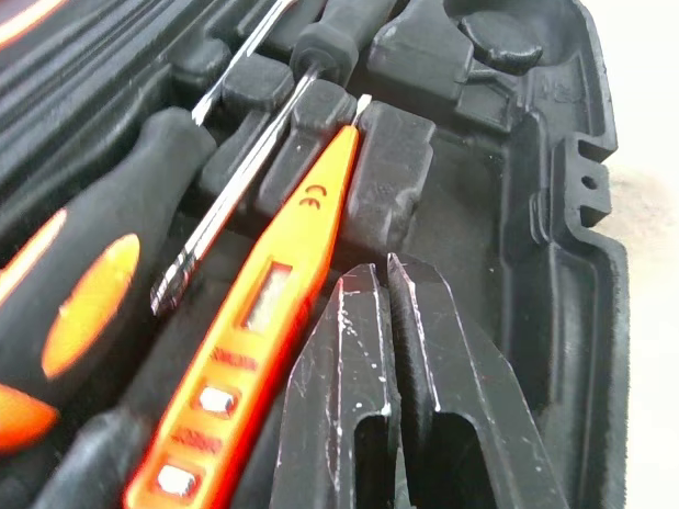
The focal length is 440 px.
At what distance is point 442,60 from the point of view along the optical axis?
0.488 feet

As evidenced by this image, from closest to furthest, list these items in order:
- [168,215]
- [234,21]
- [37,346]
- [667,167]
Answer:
[37,346] → [168,215] → [234,21] → [667,167]

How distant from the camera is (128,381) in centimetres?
9.2

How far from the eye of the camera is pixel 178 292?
93mm

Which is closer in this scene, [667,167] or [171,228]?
[171,228]

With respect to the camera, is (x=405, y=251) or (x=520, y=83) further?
(x=520, y=83)

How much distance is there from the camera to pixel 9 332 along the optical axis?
0.249ft

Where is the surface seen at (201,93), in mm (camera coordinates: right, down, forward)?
(-41, -48, 128)

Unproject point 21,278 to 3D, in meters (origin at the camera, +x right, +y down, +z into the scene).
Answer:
(-0.060, 0.004, 0.082)

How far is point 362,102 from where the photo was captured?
0.134 metres

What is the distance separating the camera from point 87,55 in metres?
0.115

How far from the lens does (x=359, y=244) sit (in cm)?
10.9

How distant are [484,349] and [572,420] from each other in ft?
0.130

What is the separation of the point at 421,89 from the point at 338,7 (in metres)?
0.041

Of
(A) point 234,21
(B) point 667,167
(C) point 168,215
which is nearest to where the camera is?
(C) point 168,215

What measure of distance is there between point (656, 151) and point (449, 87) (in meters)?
0.100

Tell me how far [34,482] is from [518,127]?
0.521 feet

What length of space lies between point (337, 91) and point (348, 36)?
0.027 metres

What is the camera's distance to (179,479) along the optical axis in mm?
71

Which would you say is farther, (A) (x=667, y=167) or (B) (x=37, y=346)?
(A) (x=667, y=167)

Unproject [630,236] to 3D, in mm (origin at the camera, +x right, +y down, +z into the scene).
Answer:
(101, -6, 148)

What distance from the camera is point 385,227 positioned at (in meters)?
0.109

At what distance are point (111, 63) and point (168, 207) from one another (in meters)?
0.046
